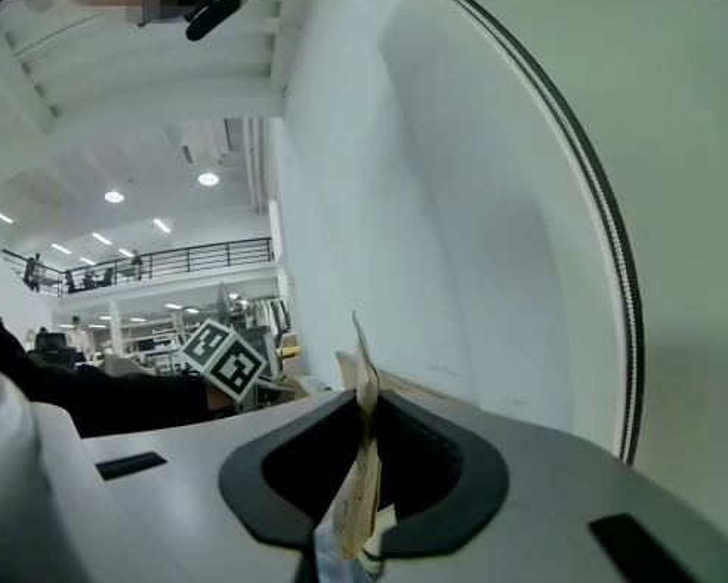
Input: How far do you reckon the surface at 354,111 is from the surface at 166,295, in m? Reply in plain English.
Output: Measured in 3D, the distance from the surface at 354,111 to the surface at 166,295 is 7.05 m.
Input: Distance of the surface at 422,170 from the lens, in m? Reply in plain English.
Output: The range from the camera to the surface at 422,170 is 0.25 m.
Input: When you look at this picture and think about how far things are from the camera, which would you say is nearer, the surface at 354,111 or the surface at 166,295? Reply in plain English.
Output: Comparing the surface at 354,111 and the surface at 166,295, the smaller distance from the camera belongs to the surface at 354,111.
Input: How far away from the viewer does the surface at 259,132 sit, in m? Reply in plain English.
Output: The surface at 259,132 has a depth from the camera of 3.63 m.
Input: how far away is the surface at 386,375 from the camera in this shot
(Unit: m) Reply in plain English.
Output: The distance from the camera to the surface at 386,375 is 0.42 m.
